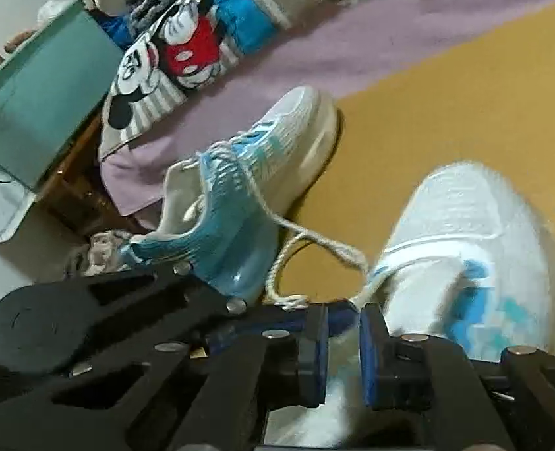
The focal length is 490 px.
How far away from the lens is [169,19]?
64.1 centimetres

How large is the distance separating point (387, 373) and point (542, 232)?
0.552 ft

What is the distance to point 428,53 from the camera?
19.68 inches

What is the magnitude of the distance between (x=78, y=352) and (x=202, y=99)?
22.90 inches

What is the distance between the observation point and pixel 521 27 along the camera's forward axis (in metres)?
0.382

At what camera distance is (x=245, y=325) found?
166 millimetres

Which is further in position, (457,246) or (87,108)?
(87,108)

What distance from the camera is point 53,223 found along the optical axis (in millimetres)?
1546

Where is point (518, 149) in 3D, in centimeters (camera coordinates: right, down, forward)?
(16.6, -5.2, 30.8)

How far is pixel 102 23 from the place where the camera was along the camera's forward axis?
4.724 ft

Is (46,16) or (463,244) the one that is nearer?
(463,244)

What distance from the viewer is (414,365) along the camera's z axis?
92mm

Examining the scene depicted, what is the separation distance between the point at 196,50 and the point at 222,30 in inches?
2.10

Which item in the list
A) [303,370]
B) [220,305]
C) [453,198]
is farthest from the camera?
[453,198]

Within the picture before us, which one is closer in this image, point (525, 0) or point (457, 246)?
point (457, 246)

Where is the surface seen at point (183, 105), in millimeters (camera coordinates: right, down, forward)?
(-142, -175, 705)

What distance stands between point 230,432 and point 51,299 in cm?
12.8

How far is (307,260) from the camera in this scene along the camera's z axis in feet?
1.341

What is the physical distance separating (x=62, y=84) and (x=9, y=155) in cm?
26.4

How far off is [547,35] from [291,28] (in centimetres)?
31.5

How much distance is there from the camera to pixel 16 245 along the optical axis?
145.3 centimetres

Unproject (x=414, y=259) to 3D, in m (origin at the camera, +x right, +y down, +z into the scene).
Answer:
(0.063, 0.016, 0.222)

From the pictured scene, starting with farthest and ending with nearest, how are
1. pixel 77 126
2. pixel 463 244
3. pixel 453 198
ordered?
pixel 77 126, pixel 453 198, pixel 463 244
